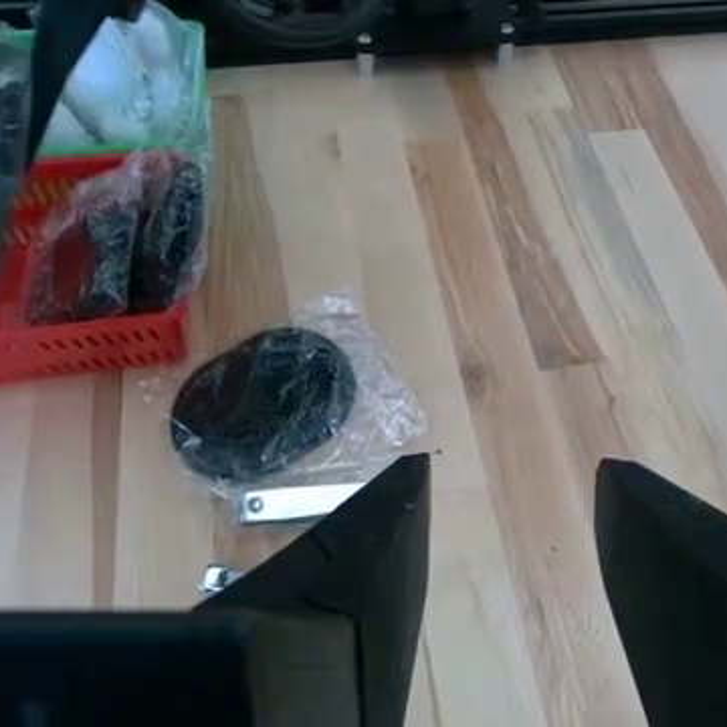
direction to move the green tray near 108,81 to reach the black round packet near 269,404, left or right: right
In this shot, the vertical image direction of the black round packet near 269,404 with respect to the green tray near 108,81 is down.
